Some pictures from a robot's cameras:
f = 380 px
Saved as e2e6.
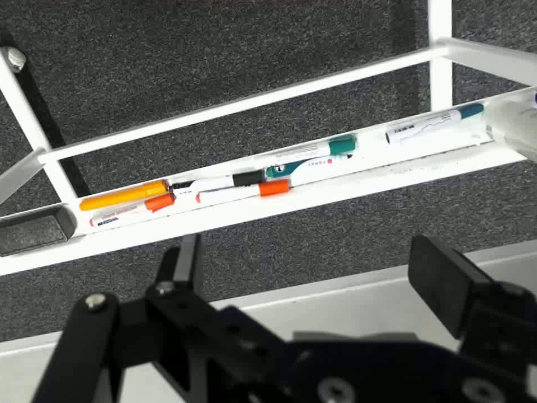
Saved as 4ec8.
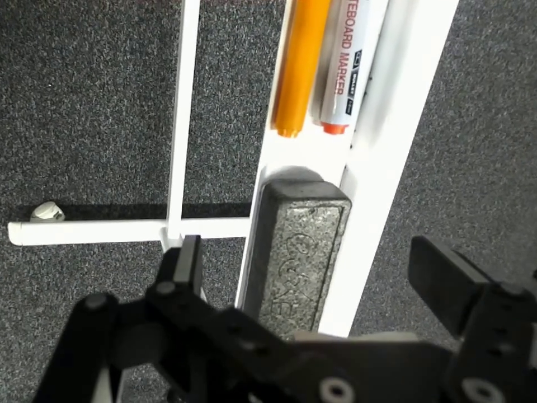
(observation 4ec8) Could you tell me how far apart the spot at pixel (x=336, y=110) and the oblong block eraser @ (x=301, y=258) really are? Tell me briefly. About 0.09m apart.
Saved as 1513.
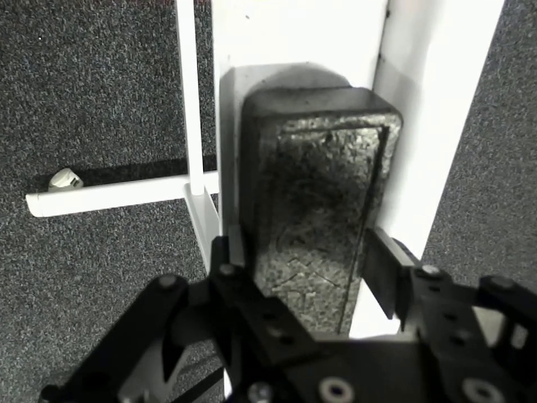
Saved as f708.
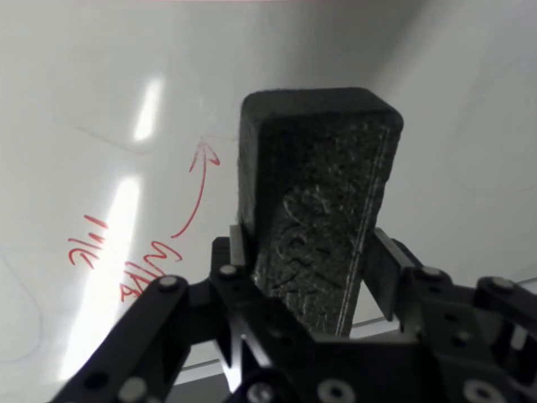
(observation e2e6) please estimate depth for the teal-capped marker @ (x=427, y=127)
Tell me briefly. 0.62m, roughly.
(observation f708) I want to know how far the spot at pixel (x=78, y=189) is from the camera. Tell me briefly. Looks like 0.23m.
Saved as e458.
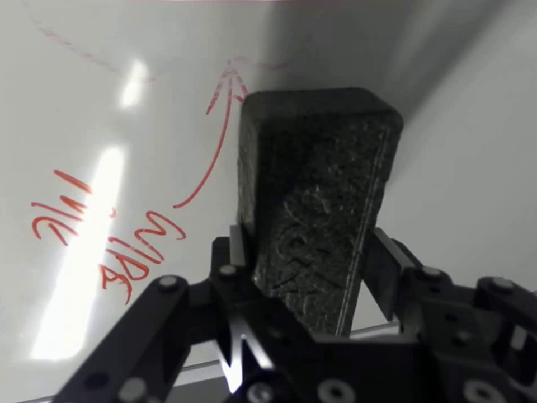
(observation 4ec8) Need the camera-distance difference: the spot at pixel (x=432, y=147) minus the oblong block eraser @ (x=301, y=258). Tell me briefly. 1.11m.
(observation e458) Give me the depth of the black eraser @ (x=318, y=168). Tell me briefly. It's about 0.13m away.
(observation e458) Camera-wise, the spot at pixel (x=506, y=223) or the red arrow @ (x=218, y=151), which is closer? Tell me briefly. The red arrow @ (x=218, y=151), I think.
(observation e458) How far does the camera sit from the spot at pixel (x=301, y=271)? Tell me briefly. Roughly 0.15m.
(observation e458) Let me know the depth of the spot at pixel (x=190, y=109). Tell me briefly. Somewhere near 0.17m.
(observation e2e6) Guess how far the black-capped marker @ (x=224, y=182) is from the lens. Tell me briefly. I'd say 0.55m.
